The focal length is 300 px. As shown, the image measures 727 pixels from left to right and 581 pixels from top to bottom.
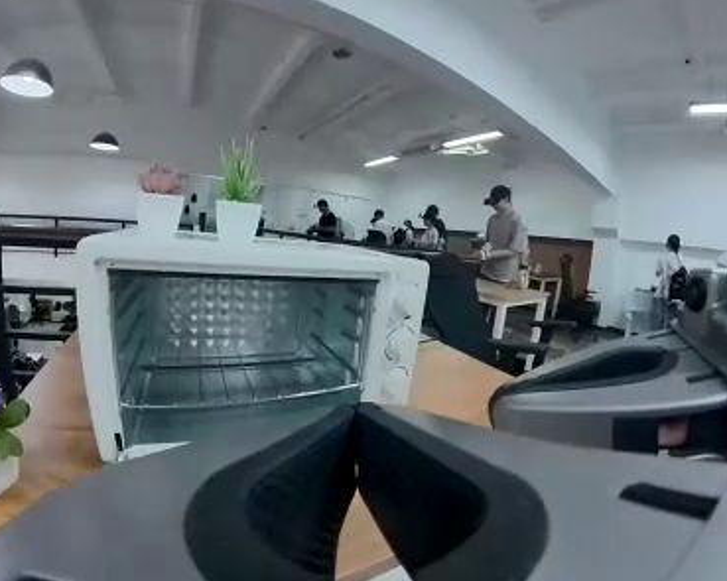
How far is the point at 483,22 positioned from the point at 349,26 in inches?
48.55

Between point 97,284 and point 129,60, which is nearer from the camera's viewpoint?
point 97,284

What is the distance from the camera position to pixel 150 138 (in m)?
4.200

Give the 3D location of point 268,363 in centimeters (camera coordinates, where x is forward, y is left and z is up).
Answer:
(55.3, 18.1, -14.3)

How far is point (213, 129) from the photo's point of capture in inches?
187.69

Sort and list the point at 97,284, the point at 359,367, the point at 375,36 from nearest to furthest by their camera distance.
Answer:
the point at 97,284
the point at 359,367
the point at 375,36

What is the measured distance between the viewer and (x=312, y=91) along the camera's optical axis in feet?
12.949

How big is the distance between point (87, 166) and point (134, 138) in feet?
3.287

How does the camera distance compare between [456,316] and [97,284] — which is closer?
[97,284]

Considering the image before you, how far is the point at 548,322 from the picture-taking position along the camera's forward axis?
141.6cm

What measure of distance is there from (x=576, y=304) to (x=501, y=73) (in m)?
3.305

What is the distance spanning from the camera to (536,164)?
4429 millimetres

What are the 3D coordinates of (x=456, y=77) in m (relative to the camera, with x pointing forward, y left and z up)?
(1.589, -0.614, 1.357)

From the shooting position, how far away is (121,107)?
3.721m

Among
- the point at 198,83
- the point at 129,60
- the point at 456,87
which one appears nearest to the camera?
the point at 456,87

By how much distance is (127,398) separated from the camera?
28.9 centimetres

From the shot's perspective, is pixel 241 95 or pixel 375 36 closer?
pixel 375 36

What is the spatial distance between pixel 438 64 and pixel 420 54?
147 mm

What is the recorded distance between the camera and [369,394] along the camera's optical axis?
420 mm

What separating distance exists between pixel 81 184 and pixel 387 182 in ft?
18.904

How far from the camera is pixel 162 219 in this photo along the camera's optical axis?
27.6cm

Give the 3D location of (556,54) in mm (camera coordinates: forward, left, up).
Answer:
(2217, -2051, 2395)

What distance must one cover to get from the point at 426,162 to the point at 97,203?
6.263 m
